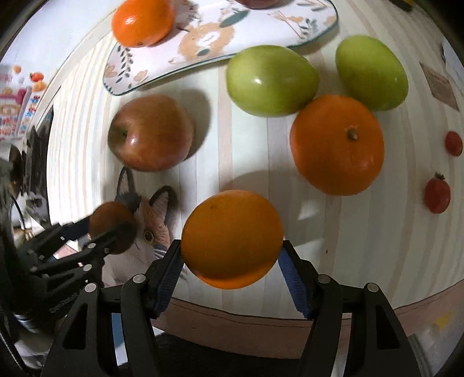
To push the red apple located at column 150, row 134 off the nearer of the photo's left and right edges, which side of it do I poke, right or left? right
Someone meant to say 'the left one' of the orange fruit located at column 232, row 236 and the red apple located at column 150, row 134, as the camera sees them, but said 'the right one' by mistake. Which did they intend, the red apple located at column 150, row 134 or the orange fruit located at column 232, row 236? the red apple
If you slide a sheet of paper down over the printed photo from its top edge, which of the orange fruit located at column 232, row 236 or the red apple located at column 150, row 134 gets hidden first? the red apple
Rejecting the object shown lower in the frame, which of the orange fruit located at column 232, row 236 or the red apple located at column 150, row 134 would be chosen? the red apple
